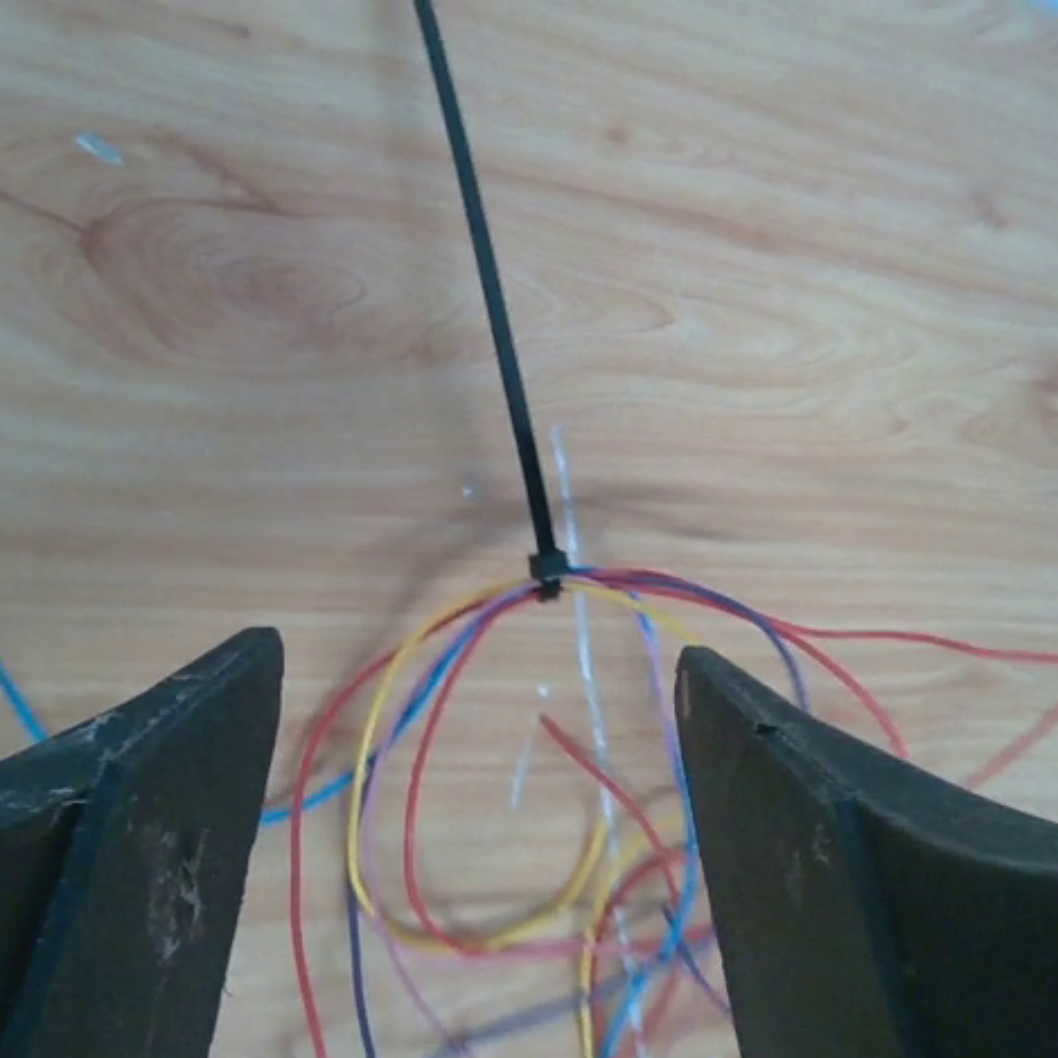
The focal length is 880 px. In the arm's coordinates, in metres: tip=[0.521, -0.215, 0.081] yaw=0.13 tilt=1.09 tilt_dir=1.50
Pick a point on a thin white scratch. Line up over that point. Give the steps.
Thin white scratch: pixel (91, 140)
Going straight down, the gripper lands at: (386, 672)
Error right in the picture: about -0.074 m
Error up in the picture: about 0.115 m
Picture right, in the arm's axes = (cos(yaw), sin(yaw)) = (cos(0.13), sin(0.13)) = (0.992, 0.130)
Picture up, in the arm's axes = (-sin(yaw), cos(yaw)) = (-0.130, 0.992)
Move = error right * picture right + error up * picture up = -0.074 * (0.992, 0.130) + 0.115 * (-0.130, 0.992) = (-0.088, 0.104) m
Goal = tip + move = (0.521, -0.215) + (-0.088, 0.104) = (0.433, -0.111) m
Distance to move = sqrt((-0.088)^2 + 0.104^2) = 0.136 m
Already lined up (within 0.02 m)? 0.136 >= 0.02, so no
